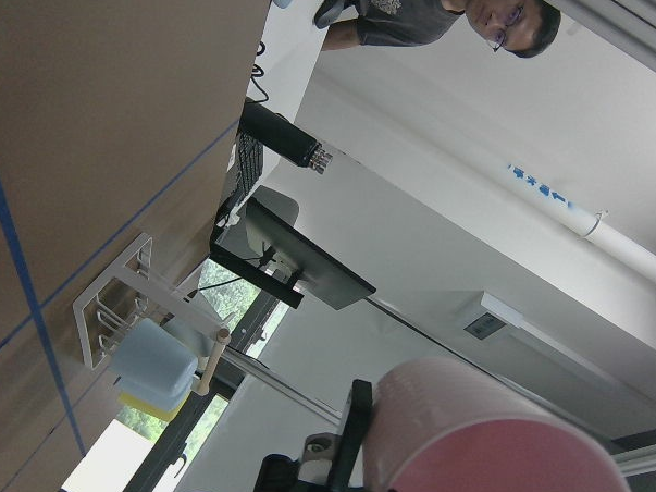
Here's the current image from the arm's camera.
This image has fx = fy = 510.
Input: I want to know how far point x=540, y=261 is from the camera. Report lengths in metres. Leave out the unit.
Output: 2.443
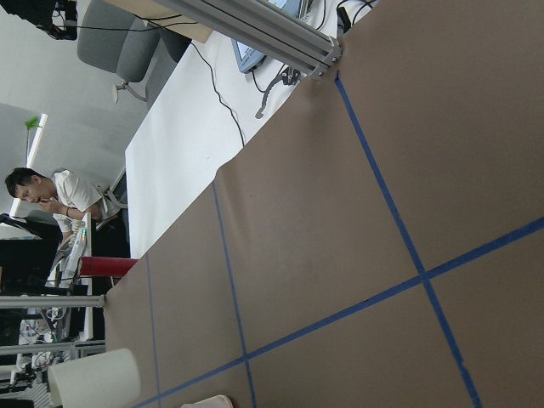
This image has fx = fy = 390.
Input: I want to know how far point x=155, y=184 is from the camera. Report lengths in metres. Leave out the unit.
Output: 1.463
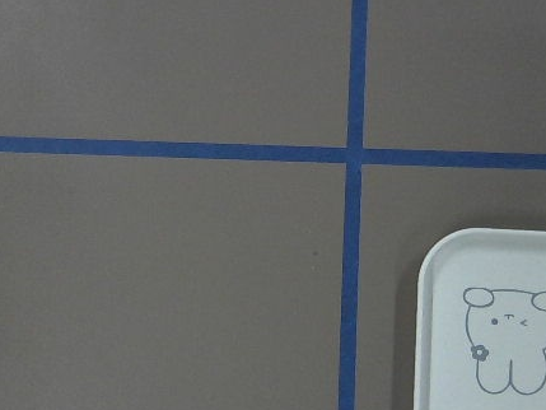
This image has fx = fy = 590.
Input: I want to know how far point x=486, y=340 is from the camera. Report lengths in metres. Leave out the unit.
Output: 0.354
